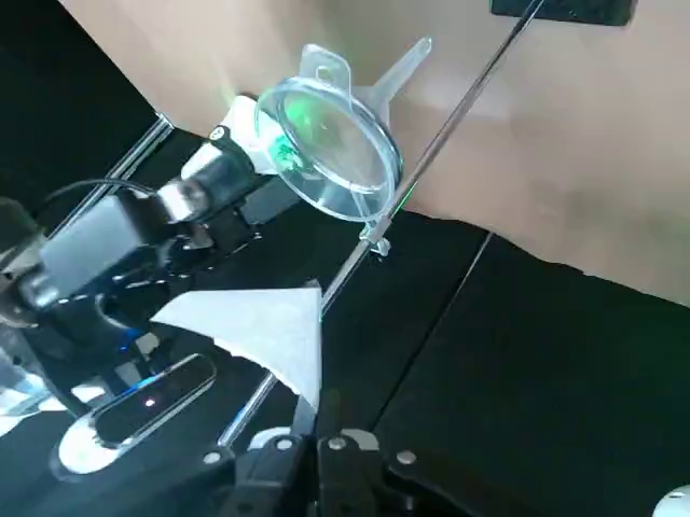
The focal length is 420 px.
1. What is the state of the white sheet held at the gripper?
Folded into a wedge shape
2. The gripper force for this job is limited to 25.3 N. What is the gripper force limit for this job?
25.3 N
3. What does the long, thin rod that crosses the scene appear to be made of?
Shiny metal
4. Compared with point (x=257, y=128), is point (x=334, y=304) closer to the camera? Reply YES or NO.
NO
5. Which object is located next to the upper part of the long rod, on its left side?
The clear funnel is next to the upper part of the rod.
